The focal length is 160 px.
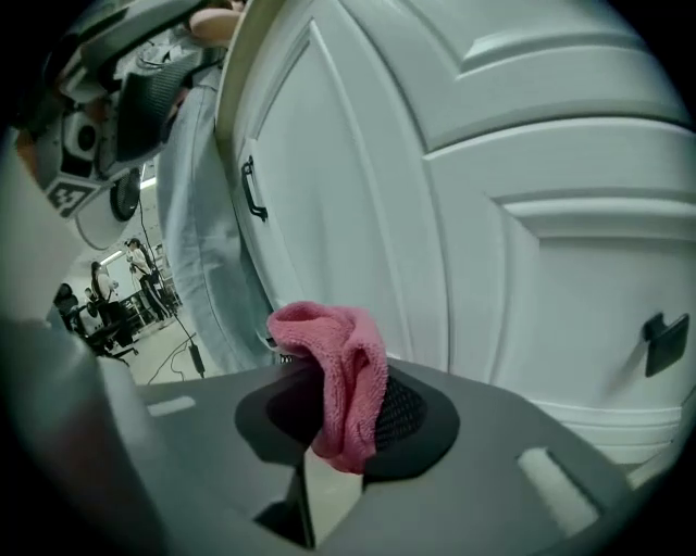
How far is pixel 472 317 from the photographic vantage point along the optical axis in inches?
4.21

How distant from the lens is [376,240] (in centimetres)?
14.4

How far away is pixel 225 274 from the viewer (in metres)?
0.35

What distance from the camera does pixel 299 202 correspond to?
0.20 m

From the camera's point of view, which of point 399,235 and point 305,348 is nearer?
point 305,348

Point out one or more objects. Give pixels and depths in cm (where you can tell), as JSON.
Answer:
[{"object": "crumpled pink terry cloth", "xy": [331, 368], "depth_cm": 8.0}, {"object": "white panelled wooden sink cabinet", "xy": [522, 217]}]

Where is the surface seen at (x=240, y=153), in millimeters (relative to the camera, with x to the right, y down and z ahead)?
(-250, -283, 286)

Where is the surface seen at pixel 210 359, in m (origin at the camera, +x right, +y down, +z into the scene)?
(-0.356, 0.215, 0.319)

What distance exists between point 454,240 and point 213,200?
1.580 ft

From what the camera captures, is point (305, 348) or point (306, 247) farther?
point (306, 247)

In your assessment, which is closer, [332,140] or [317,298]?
[332,140]

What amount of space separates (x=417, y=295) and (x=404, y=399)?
0.09 m

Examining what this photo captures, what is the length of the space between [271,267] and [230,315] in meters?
0.17

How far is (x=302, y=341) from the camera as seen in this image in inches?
3.31

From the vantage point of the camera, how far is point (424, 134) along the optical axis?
7.1 centimetres

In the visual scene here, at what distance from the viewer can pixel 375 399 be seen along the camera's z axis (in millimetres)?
76

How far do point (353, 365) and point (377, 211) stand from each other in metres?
0.12

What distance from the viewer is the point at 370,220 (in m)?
0.14
